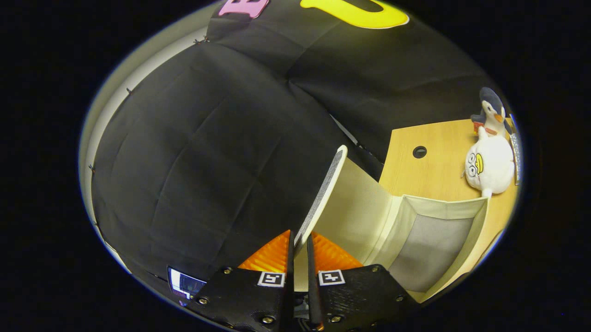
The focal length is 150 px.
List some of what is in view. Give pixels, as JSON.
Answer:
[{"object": "storage box lid", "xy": [323, 196]}, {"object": "wooden table", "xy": [433, 170]}]

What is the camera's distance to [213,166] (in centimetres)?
58.7

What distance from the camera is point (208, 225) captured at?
55.7 cm

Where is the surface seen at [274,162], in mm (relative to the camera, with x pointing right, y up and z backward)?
(-126, 55, -723)

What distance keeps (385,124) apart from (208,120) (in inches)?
33.99

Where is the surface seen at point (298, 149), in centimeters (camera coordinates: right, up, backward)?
(-1.3, 13.3, -77.5)

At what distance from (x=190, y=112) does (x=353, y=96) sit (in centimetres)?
76.8

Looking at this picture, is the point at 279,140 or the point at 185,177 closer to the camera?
the point at 185,177

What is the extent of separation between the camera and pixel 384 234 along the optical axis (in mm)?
232

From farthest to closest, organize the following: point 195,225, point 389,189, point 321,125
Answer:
1. point 321,125
2. point 195,225
3. point 389,189

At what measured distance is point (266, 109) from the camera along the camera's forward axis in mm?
684

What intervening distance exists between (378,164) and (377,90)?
739 mm

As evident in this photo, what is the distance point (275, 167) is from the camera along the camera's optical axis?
0.726 m

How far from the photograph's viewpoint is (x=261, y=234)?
0.690 m

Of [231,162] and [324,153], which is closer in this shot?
[231,162]

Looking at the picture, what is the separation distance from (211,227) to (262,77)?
0.903 m

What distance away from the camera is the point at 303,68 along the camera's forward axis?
1.876 feet

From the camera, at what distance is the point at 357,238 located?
20.3cm
